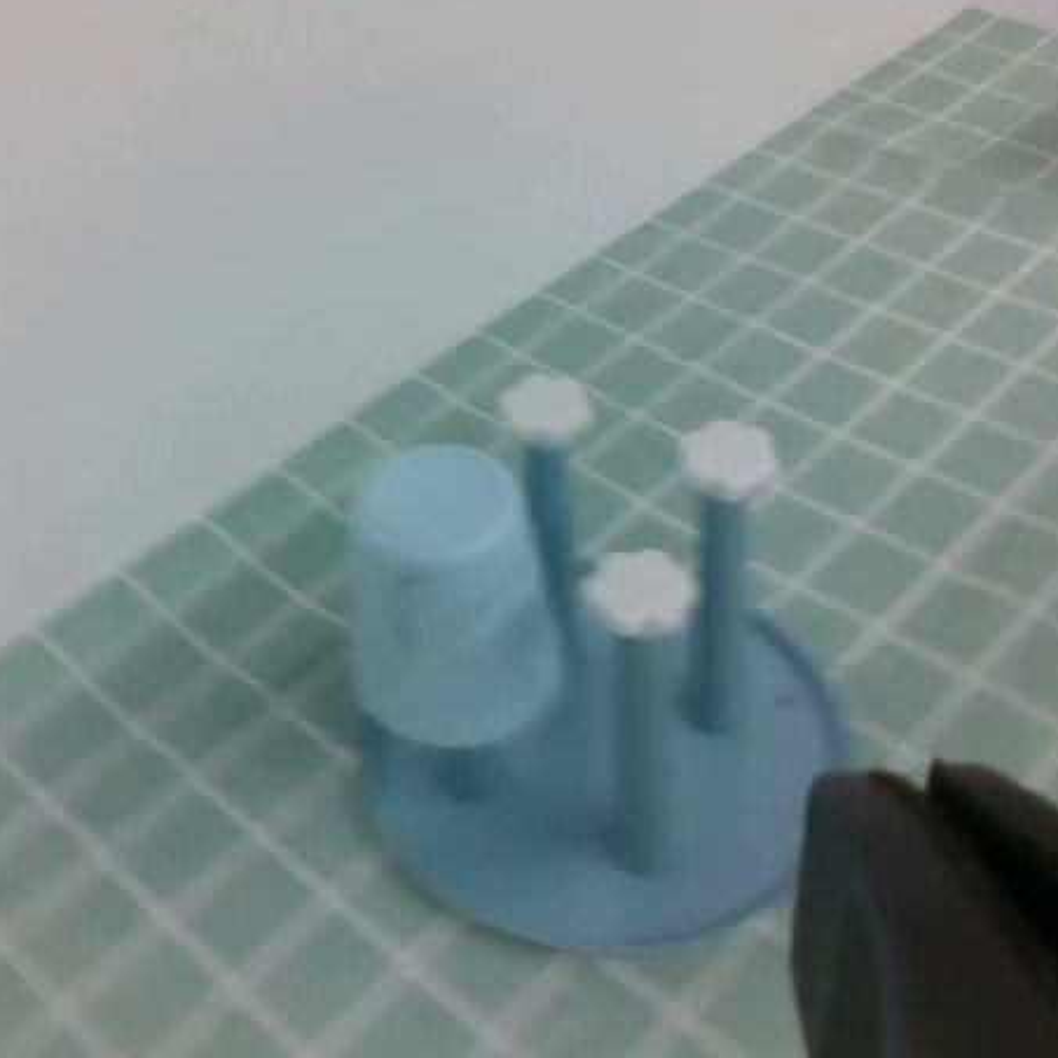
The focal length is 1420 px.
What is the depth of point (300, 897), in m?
0.518
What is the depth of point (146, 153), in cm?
54.4
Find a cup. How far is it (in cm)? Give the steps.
Pixel: (445, 602)
Opposite edges: (455, 445), (459, 747)
Apparent span = sqrt((459 - 455)^2 + (747 - 445)^2) = 302 px
Actual span: about 10.1 cm
Distance = focal length * actual span / apparent span = 1420 * 10.1 / 302 = 47.5 cm
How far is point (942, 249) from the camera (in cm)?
76.4
